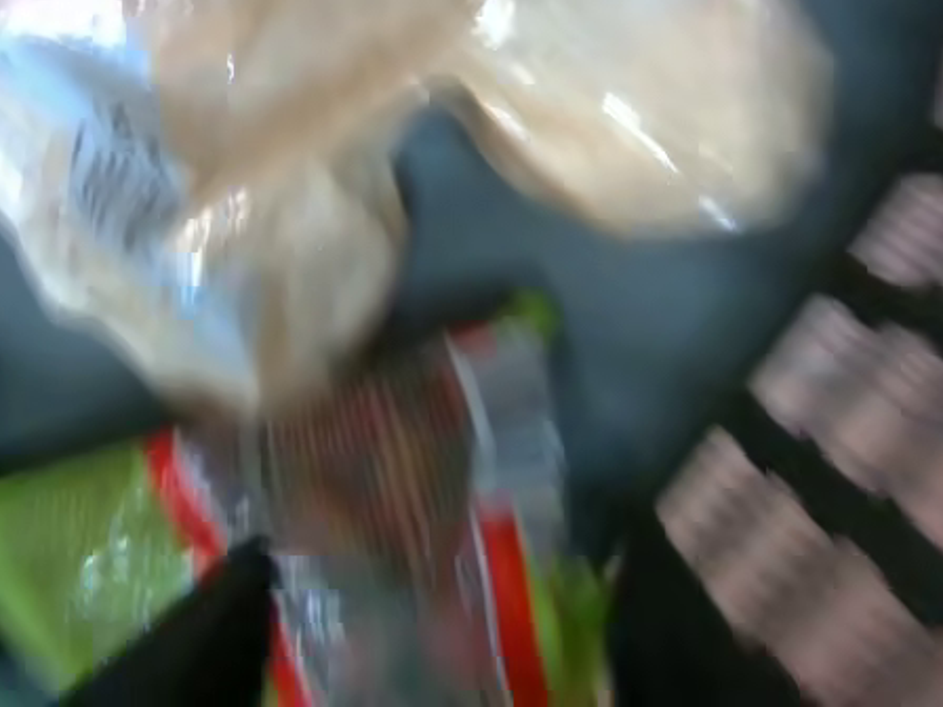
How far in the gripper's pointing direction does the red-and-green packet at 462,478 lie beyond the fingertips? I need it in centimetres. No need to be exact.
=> 5 centimetres or so.
